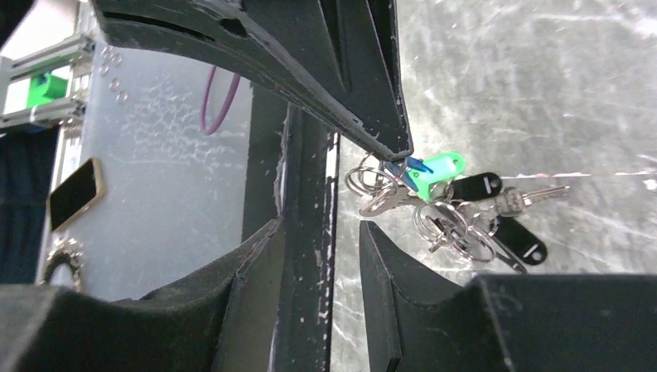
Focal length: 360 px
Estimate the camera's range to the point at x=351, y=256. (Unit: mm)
Looks like 357 mm.
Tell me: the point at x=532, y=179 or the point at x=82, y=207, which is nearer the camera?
Should be the point at x=532, y=179.
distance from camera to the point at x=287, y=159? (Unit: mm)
406 mm.
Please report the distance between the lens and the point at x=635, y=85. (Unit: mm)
Approximately 265 mm.
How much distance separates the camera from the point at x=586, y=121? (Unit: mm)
I'd estimate 277 mm.
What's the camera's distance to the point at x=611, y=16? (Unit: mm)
279 mm from the camera.
